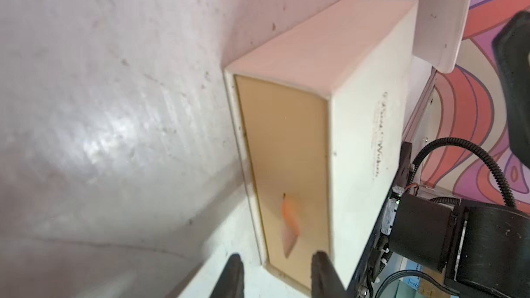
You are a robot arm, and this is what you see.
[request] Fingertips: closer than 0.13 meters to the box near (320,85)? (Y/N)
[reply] Y
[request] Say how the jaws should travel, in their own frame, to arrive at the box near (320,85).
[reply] 0.012 meters right; 0.058 meters up; 0.008 meters forward
